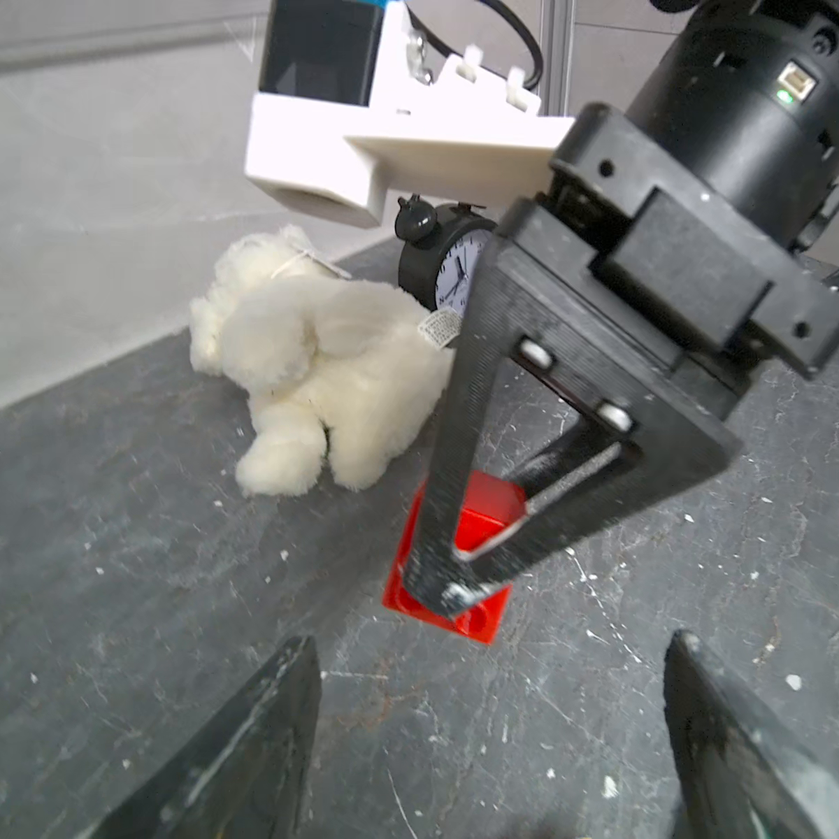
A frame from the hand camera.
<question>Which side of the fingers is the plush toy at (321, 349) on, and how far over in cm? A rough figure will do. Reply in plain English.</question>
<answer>Something like 10 centimeters to the left.</answer>
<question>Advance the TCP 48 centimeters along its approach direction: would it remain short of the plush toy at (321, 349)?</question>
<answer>No</answer>
